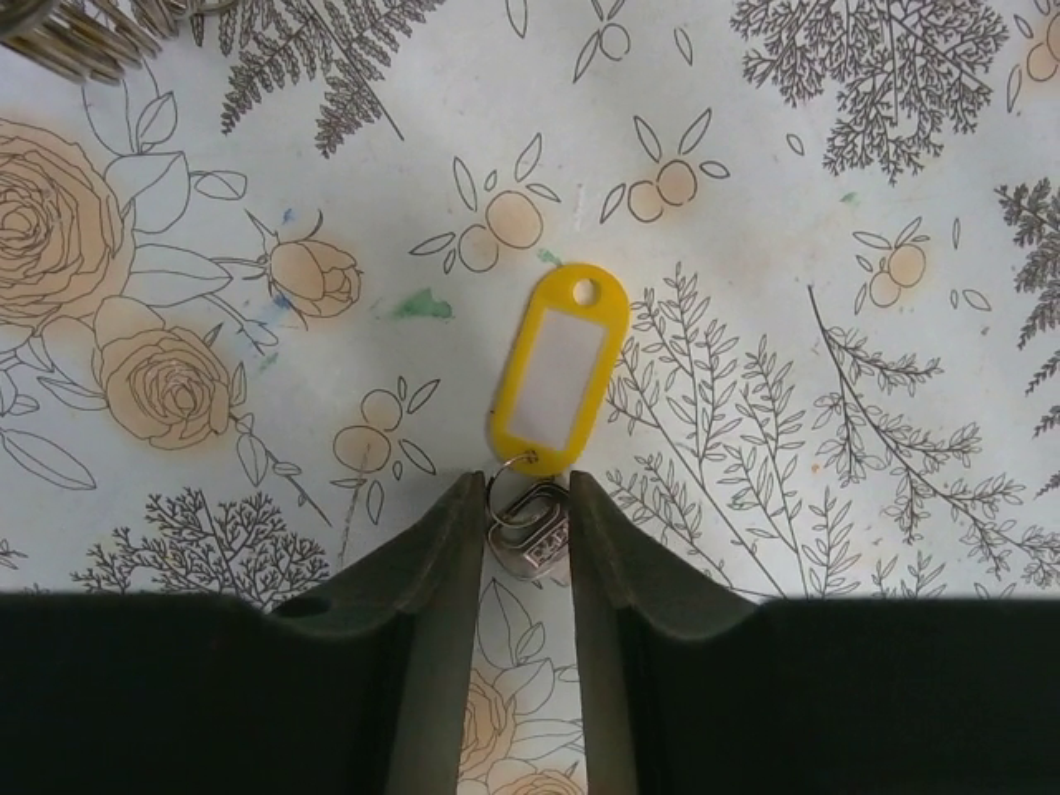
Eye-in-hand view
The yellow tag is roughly 23 mm across.
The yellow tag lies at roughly 147 mm from the camera.
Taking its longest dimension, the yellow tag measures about 50 mm.
